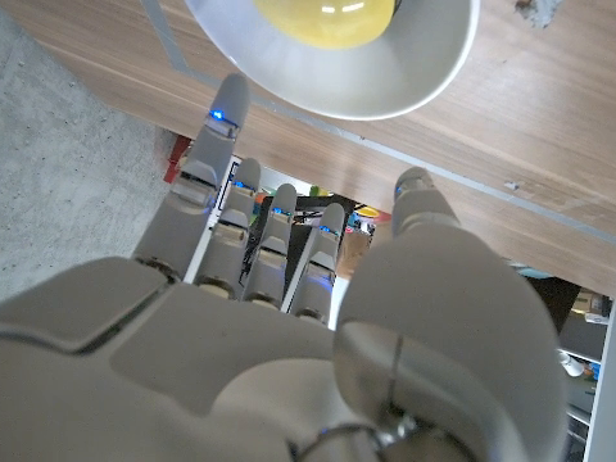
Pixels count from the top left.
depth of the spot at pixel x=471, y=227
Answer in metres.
About 0.534 metres

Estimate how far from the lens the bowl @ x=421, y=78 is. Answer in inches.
About 6.3 inches

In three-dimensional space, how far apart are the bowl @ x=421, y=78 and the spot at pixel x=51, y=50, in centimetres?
About 52.6 centimetres

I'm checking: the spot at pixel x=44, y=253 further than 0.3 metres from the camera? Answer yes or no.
Yes

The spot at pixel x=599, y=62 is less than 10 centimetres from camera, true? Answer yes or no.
No

